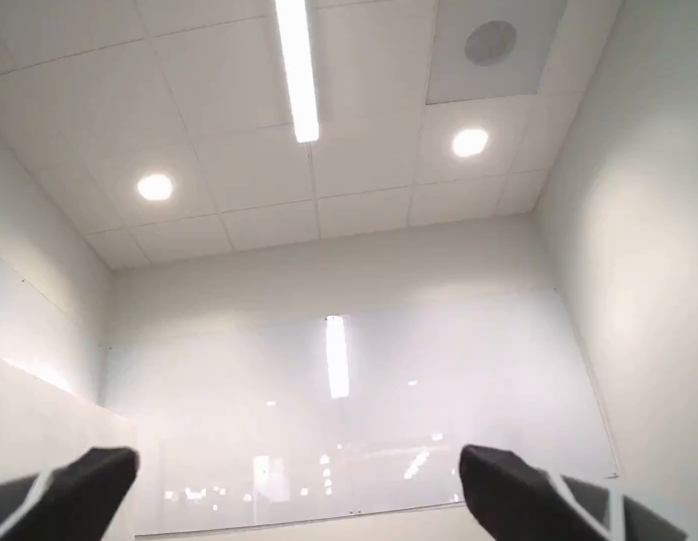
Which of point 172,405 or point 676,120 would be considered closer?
point 676,120

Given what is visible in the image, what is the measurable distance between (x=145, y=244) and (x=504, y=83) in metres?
2.386

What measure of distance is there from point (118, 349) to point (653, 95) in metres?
3.276

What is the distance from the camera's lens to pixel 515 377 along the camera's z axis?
2.911 m

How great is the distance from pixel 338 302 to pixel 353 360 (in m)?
0.423

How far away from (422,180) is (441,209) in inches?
14.52

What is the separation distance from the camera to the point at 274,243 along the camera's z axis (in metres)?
3.392

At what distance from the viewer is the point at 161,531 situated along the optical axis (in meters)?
2.470

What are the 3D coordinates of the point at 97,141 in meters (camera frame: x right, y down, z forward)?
(-1.279, -0.689, 2.393)

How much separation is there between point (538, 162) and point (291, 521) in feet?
8.509

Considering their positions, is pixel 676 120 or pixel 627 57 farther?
pixel 627 57

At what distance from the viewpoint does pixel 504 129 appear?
9.244 ft

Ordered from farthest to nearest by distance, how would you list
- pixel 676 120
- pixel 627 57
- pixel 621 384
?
pixel 621 384 > pixel 627 57 > pixel 676 120

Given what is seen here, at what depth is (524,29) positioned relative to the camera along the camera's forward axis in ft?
7.455

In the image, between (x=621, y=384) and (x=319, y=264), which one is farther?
(x=319, y=264)

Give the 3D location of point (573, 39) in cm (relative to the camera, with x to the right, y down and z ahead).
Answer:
(108.3, -111.9, 234.6)

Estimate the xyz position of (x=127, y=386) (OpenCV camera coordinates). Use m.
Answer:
(-1.413, 0.728, 2.922)

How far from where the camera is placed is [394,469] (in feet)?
8.665

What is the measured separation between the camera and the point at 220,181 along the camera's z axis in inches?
110.72

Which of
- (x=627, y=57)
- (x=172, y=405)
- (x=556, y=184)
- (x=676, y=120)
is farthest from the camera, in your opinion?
(x=556, y=184)

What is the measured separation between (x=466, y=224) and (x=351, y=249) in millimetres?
825

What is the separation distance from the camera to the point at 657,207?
2.168m

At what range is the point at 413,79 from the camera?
2.436 metres
